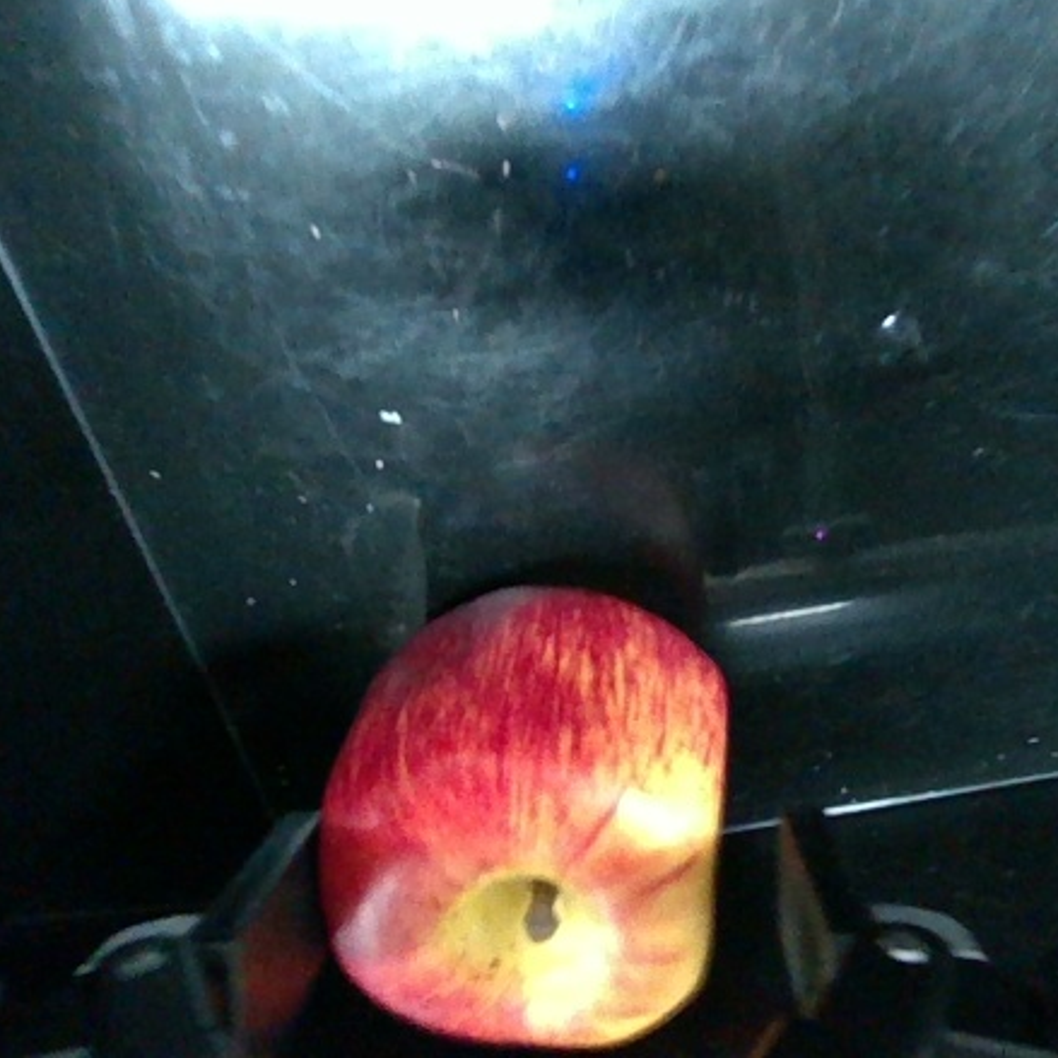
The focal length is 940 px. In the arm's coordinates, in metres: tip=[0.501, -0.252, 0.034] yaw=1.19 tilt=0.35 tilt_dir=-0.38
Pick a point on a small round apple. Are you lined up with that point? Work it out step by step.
Small round apple: at (524, 847)
Where the gripper would land: (558, 843)
Error right in the image ≈ -0.004 m
Error up in the image ≈ 0.022 m
Image right, in the arm's axes = (cos(yaw), sin(yaw)) = (cos(1.19), sin(1.19)) = (0.372, 0.928)
Image up, in the arm's axes = (-sin(yaw), cos(yaw)) = (-0.928, 0.372)
Move = error right × image right + error up × image up = -0.004 × (0.372, 0.928) + 0.022 × (-0.928, 0.372) = (-0.022, 0.004) m
New position = tip + move = (0.501, -0.252) + (-0.022, 0.004) = (0.479, -0.248) m
Distance to move = √((-0.022)² + 0.004²) = 0.022 m
Lined up (within 0.02 m)? 0.022 ≥ 0.02, so no
